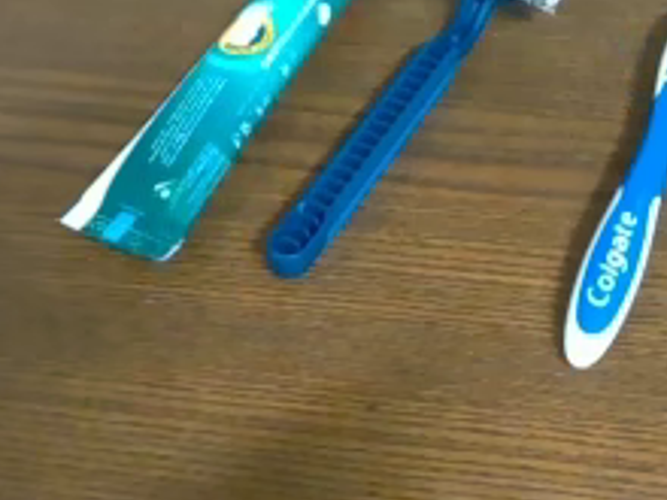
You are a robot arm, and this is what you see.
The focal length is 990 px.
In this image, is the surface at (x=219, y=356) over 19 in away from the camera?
Nope.

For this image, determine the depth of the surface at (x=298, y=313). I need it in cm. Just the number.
23.8

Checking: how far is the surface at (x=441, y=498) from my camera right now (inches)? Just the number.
8.2

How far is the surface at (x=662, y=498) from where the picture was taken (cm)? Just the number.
20.5

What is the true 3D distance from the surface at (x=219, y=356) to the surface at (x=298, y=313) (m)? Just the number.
0.022

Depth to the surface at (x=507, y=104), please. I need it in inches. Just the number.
10.7

